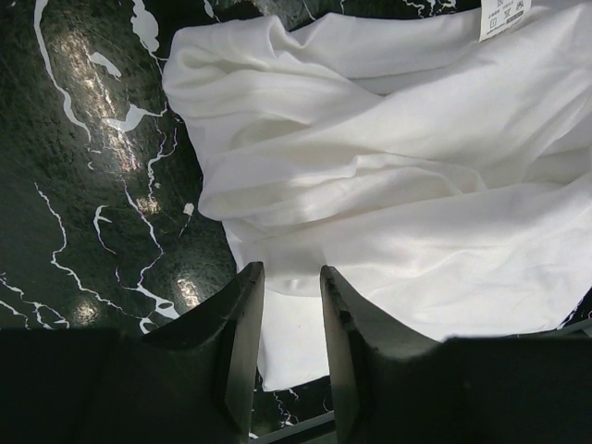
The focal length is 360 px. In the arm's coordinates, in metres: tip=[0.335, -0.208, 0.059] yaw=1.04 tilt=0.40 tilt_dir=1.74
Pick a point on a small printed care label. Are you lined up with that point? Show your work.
Small printed care label: at (504, 18)
Going straight down, the gripper lands at: (284, 254)
Error right in the image ~ 0.098 m
Error up in the image ~ 0.088 m
Image right, in the arm's axes = (cos(yaw), sin(yaw)) = (cos(1.04), sin(1.04)) = (0.506, 0.862)
Image up, in the arm's axes = (-sin(yaw), cos(yaw)) = (-0.862, 0.506)
Move = error right * image right + error up * image up = 0.098 * (0.506, 0.862) + 0.088 * (-0.862, 0.506) = (-0.026, 0.129) m
New position = tip + move = (0.335, -0.208) + (-0.026, 0.129) = (0.309, -0.079) m
Distance to move = sqrt((-0.026)**2 + 0.129**2) = 0.132 m
Lined up (within 0.02 m)? 0.132 >= 0.02, so no
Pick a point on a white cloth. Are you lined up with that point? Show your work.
White cloth: at (412, 156)
Going straight down, the gripper lands at: (284, 254)
Error right in the image ~ 0.066 m
Error up in the image ~ 0.032 m
Image right, in the arm's axes = (cos(yaw), sin(yaw)) = (cos(1.04), sin(1.04)) = (0.506, 0.862)
Image up, in the arm's axes = (-sin(yaw), cos(yaw)) = (-0.862, 0.506)
Move = error right * image right + error up * image up = 0.066 * (0.506, 0.862) + 0.032 * (-0.862, 0.506) = (0.006, 0.073) m
New position = tip + move = (0.335, -0.208) + (0.006, 0.073) = (0.341, -0.135) m
Distance to move = sqrt(0.006**2 + 0.073**2) = 0.073 m
Lined up (within 0.02 m)? 0.073 >= 0.02, so no
